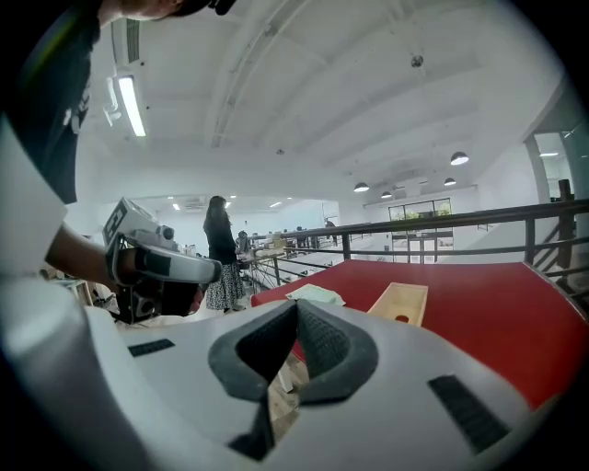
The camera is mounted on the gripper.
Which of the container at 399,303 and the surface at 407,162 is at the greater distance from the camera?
the surface at 407,162
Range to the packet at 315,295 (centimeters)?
45.4 cm
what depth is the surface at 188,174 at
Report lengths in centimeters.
281.6 cm
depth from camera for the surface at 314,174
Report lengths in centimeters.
503.5 cm
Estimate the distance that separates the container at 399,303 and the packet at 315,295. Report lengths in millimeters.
294 mm
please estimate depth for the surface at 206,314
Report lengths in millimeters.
1712 mm
